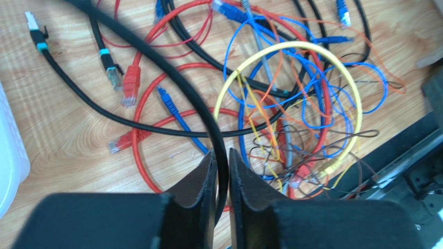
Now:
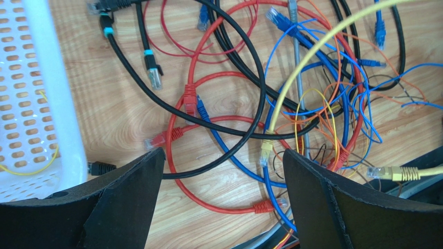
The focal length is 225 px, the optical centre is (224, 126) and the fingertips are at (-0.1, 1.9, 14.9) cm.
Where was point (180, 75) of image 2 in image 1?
[143, 72]
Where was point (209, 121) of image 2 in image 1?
[178, 116]
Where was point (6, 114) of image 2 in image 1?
out of view
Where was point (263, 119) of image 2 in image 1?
[236, 107]
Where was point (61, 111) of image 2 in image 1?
out of view
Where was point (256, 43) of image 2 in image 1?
[218, 34]
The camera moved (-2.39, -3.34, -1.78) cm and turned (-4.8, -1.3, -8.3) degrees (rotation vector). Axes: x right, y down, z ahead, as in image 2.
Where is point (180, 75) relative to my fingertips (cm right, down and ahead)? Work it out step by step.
Same point in image 1: (143, 72)
Lens distortion: small
Without the rotation = (143, 72) rotated by (4.8, 1.3, 8.3) degrees = (157, 41)
Shift in y = 41 - 75 = -34 px
Pixels from centre = 41 - 126 = -85 px
Depth = (focal length * move down - pixels from centre * move ahead) / shift = (225 * (-3.34) - (-85) * (-1.78)) / (-34) = (-751.5 - 151.3) / (-34) = -902.8 / (-34) = 26.6 cm
Right of the camera = (x - centre x) * depth / focal length = (180 - 224) * 26.6 / 225 = -5.2 cm
Down from the camera = (y - centre y) * depth / focal length = (75 - 126) * 26.6 / 225 = -6.0 cm
From the fingertips = (right, down, depth) - fingertips = (-5.2, -6.0, 26.6) - (-0.1, 1.9, 14.9) = (-5.1, -7.9, 11.7) cm
Between the fingers? no
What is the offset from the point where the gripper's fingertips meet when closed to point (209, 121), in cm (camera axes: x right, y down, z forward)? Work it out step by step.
Same point in image 1: (178, 116)
Lens distortion: small
Without the rotation = (178, 116) rotated by (4.8, 1.3, 8.3) degrees = (186, 91)
Shift in y = 91 - 121 = -30 px
Pixels from centre = 91 - 126 = -35 px
Depth = (focal length * move down - pixels from centre * move ahead) / shift = (225 * (-3.34) - (-35) * (-1.78)) / (-30) = (-751.5 - 62.3) / (-30) = -813.8 / (-30) = 27.1 cm
Right of the camera = (x - centre x) * depth / focal length = (209 - 224) * 27.1 / 225 = -1.8 cm
Down from the camera = (y - centre y) * depth / focal length = (121 - 126) * 27.1 / 225 = -0.6 cm
From the fingertips = (right, down, depth) - fingertips = (-1.8, -0.6, 27.1) - (-0.1, 1.9, 14.9) = (-1.7, -2.5, 12.2) cm
Between the fingers? no
